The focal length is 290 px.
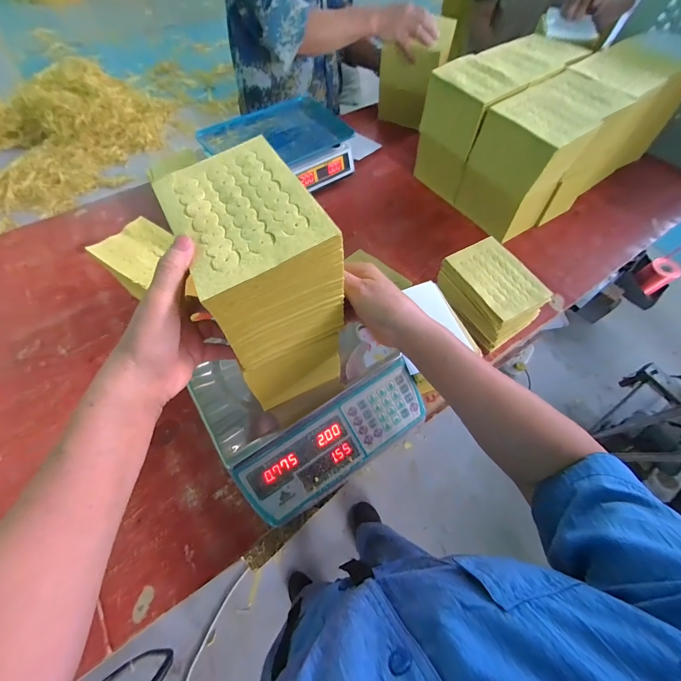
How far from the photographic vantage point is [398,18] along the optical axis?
69.4cm

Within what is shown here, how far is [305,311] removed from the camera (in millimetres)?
292

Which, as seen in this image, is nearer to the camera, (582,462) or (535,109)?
(582,462)

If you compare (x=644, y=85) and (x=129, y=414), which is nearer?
(x=129, y=414)

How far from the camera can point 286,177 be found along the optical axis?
0.873ft

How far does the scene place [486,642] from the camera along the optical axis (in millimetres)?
190

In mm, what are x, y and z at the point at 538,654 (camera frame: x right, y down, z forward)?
(118, 186, 175)

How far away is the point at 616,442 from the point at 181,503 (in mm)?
1401

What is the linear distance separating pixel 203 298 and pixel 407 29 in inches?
35.43

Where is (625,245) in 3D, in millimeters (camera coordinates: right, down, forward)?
(683, -227, 703)

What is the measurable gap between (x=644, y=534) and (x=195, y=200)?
1.469 ft

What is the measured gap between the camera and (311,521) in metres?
1.195

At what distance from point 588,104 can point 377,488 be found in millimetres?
1377

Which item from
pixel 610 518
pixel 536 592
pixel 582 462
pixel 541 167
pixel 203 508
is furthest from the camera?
pixel 541 167

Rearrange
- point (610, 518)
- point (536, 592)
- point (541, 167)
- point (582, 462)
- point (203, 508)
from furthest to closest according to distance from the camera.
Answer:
point (541, 167), point (203, 508), point (582, 462), point (610, 518), point (536, 592)

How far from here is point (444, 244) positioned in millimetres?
695

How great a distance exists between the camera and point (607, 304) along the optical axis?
5.273ft

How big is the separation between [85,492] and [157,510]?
1.053 feet

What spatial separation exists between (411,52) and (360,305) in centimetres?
81.6

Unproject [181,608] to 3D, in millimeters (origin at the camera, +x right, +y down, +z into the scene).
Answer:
(-551, 929, 1019)

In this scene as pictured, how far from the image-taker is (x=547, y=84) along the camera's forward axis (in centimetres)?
56.7

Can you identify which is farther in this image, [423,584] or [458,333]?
[458,333]

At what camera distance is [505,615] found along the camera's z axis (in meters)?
0.196
